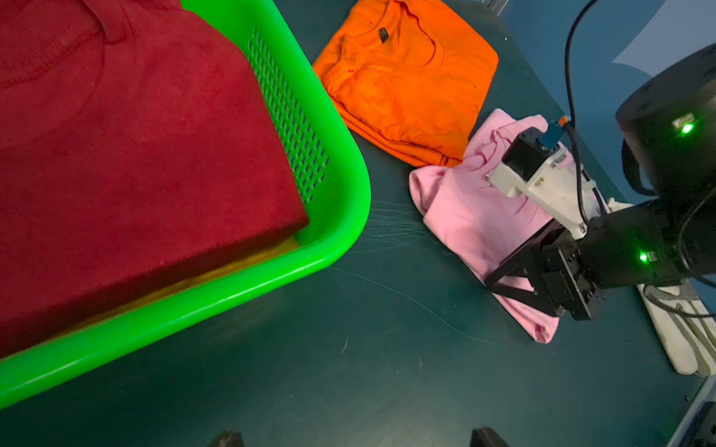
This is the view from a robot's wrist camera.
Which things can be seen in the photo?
A green plastic basket, red, orange and pink garments, and a black robotic arm with a gripper are in view.
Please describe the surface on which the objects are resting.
The objects rest on a dark green tabletop that bears some light scratches or threads.
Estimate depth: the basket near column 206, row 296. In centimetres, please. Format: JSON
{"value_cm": 14.1}
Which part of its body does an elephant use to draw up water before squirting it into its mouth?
An elephant uses its trunk to draw up water.
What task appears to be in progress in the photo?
Folding and sorting clothes.
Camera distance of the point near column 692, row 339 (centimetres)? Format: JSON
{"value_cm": 37.6}
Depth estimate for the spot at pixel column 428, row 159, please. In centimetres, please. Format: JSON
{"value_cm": 35.6}
